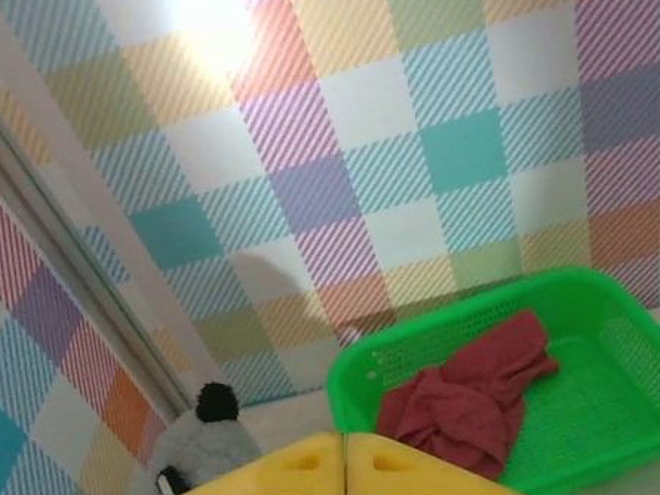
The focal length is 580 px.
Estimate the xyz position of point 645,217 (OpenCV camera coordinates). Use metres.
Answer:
(0.389, -0.037, 0.703)

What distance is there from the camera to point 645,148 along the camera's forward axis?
0.650 meters

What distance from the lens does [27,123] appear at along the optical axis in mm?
611

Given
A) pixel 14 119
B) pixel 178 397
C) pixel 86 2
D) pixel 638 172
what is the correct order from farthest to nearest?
pixel 178 397
pixel 638 172
pixel 14 119
pixel 86 2

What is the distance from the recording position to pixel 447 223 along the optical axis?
2.302 ft

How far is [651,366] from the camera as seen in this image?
631mm

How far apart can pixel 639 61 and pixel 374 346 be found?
44.2cm

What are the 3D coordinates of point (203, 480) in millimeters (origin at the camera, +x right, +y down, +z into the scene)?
(-114, 212, 529)

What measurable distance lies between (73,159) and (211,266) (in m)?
0.200

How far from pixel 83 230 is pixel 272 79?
0.962ft

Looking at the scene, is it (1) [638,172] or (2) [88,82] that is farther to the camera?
(1) [638,172]

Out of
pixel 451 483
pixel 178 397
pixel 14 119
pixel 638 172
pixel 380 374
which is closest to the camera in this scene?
pixel 451 483

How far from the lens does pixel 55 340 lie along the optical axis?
64.7 cm

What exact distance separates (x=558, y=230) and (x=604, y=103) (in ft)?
0.543

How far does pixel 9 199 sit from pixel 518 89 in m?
0.550

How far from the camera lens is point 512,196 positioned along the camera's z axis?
0.682 meters

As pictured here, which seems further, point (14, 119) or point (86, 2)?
point (14, 119)

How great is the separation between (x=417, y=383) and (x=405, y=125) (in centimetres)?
31.4

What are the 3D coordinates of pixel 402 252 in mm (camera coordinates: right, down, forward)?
(91, 6, 725)

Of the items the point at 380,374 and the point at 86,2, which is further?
the point at 380,374

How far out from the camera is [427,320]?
2.435ft

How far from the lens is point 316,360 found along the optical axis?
2.720ft

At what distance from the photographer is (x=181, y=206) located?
2.218 feet
